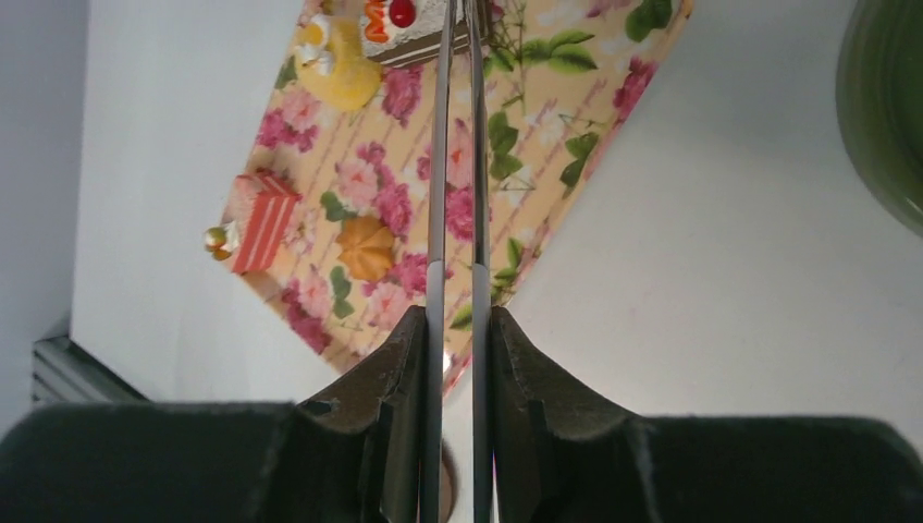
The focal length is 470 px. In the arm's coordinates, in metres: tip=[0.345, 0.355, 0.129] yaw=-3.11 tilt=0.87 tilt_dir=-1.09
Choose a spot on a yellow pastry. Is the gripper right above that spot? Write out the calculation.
Yellow pastry: at (337, 75)
Spot straight below the gripper: (561, 266)
Offset right in the image: about -0.126 m
Offset up in the image: about 0.107 m
Image right, in the arm's axes = (cos(yaw), sin(yaw)) = (cos(-3.11), sin(-3.11)) = (-1.000, -0.032)
Image up, in the arm's axes = (-sin(yaw), cos(yaw)) = (0.032, -1.000)
Move = offset right * image right + offset up * image up = -0.126 * (-1.000, -0.032) + 0.107 * (0.032, -1.000) = (0.129, -0.103) m
New position = tip + move = (0.345, 0.355) + (0.129, -0.103) = (0.474, 0.252) m
Distance to move = sqrt(0.129^2 + (-0.103)^2) = 0.165 m
Lined up (within 0.02 m)? 0.165 >= 0.02, so no
